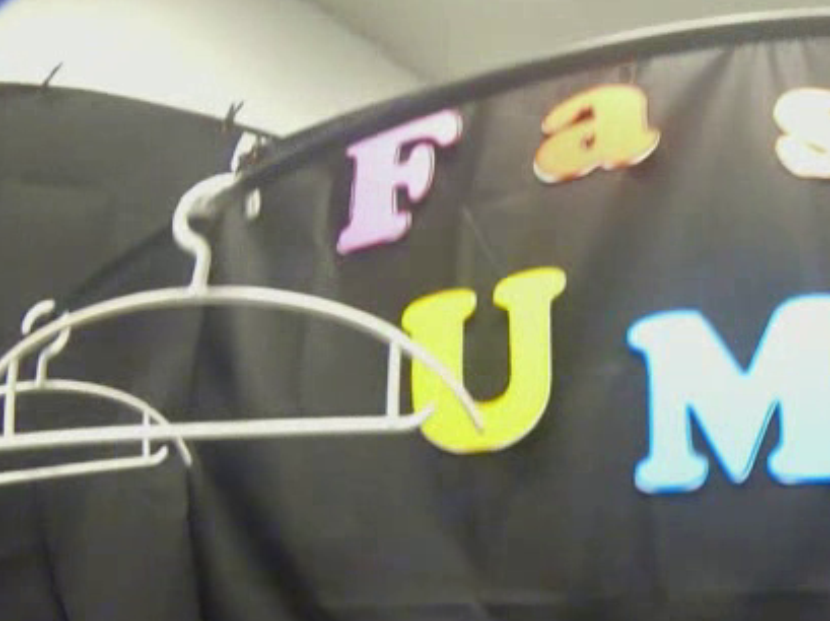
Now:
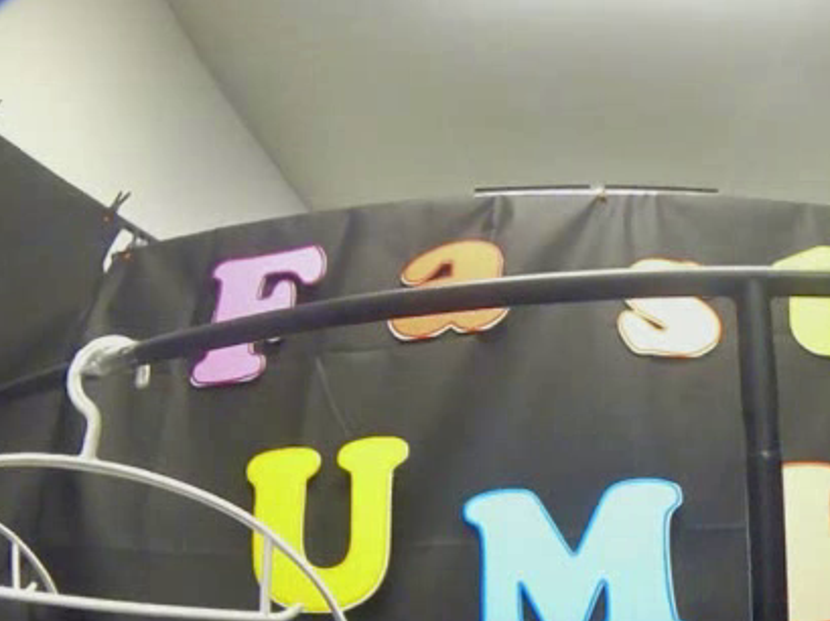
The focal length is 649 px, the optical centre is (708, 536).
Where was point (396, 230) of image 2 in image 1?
[530, 90]
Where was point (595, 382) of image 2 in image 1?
[757, 206]
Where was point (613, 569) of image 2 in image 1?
[787, 389]
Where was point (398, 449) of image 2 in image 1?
[555, 280]
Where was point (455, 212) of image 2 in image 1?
[588, 67]
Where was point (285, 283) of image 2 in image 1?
[421, 148]
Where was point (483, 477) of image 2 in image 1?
[646, 302]
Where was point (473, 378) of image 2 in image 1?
[628, 211]
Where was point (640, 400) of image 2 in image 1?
[806, 220]
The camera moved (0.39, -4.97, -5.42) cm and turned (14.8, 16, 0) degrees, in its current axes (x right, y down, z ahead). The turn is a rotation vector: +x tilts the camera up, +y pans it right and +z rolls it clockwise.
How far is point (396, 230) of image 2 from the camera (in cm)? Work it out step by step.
In image 1: (530, 90)
Lens distortion: too large to triangulate
Depth by eye ≈ 107.0 cm
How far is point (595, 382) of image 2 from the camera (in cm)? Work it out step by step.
In image 1: (757, 206)
Lens distortion: too large to triangulate
Depth by eye ≈ 105.5 cm
